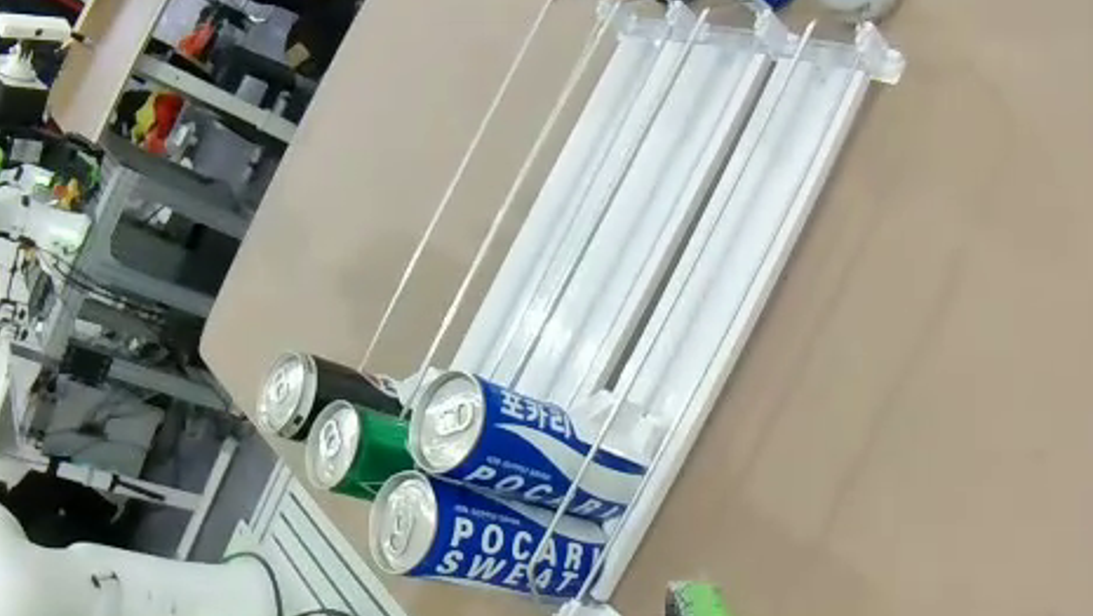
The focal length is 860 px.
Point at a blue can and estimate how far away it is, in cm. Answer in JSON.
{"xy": [447, 532], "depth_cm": 40.4}
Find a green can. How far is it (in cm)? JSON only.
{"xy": [358, 445], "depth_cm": 46.1}
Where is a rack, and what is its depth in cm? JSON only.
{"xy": [682, 186], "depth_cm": 51.7}
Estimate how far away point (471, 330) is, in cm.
63.0
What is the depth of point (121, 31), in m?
2.169
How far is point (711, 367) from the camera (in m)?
0.469
